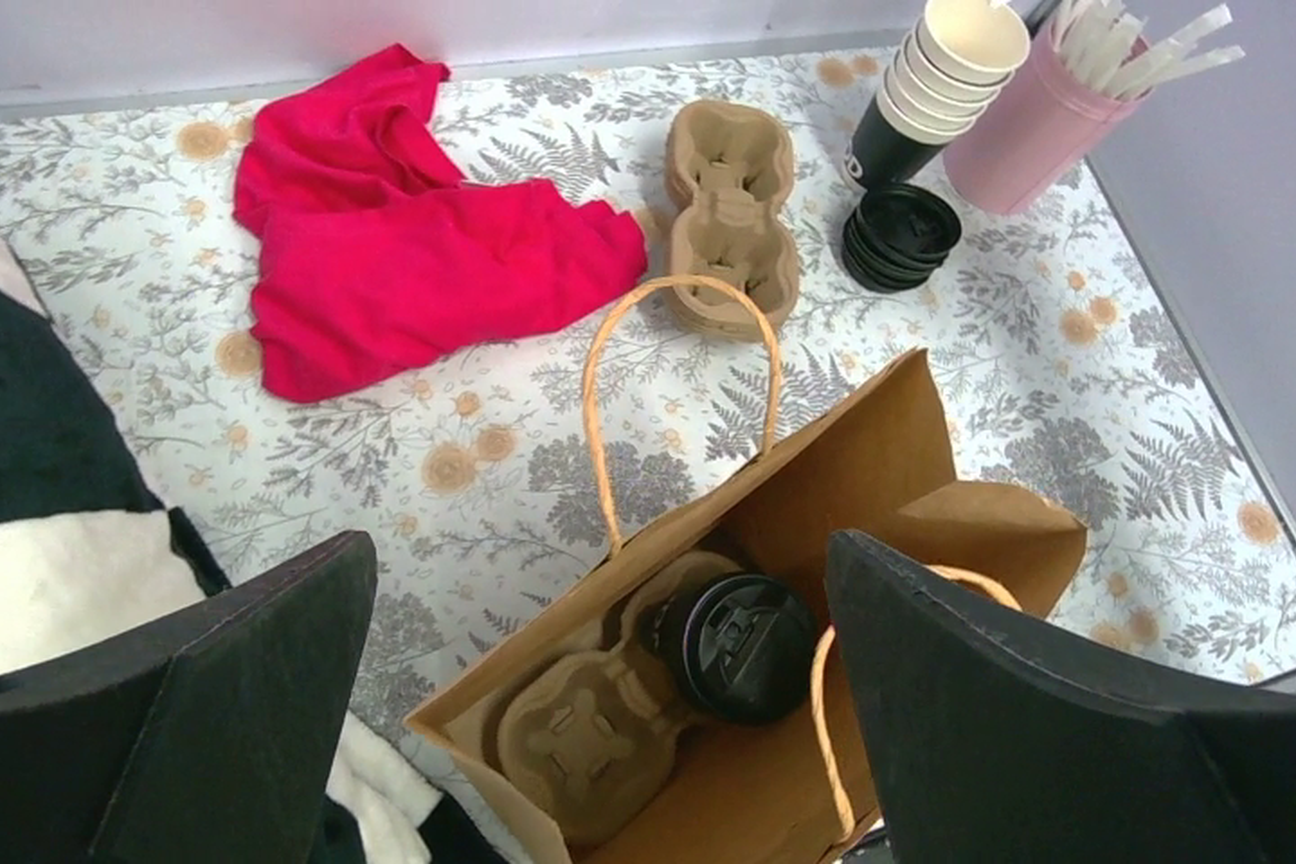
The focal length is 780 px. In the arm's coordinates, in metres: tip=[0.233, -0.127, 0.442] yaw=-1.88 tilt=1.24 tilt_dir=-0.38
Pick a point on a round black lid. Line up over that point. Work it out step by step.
Round black lid: at (753, 629)
Where the gripper would land: (495, 677)
Error right in the image: about 0.144 m
Error up in the image: about 0.022 m
Image right, in the arm's axes = (cos(yaw), sin(yaw)) = (cos(-1.88), sin(-1.88)) = (-0.304, -0.953)
Image up, in the arm's axes = (-sin(yaw), cos(yaw)) = (0.953, -0.304)
Move = error right * image right + error up * image up = 0.144 * (-0.304, -0.953) + 0.022 * (0.953, -0.304) = (-0.023, -0.144) m
New position = tip + move = (0.233, -0.127) + (-0.023, -0.144) = (0.210, -0.271) m
Distance to move = sqrt((-0.023)^2 + (-0.144)^2) = 0.146 m
Lined up before moving (within 0.02 m)? 0.146 >= 0.02, so no
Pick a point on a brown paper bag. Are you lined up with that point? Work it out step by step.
Brown paper bag: at (857, 472)
Where the gripper would land: (495, 677)
Error right in the image: about 0.164 m
Error up in the image: about 0.086 m
Image right, in the arm's axes = (cos(yaw), sin(yaw)) = (cos(-1.88), sin(-1.88)) = (-0.304, -0.953)
Image up, in the arm's axes = (-sin(yaw), cos(yaw)) = (0.953, -0.304)
Move = error right * image right + error up * image up = 0.164 * (-0.304, -0.953) + 0.086 * (0.953, -0.304) = (0.032, -0.182) m
New position = tip + move = (0.233, -0.127) + (0.032, -0.182) = (0.265, -0.309) m
Distance to move = sqrt(0.032^2 + (-0.182)^2) = 0.185 m
Lined up (within 0.02 m)? 0.185 >= 0.02, so no
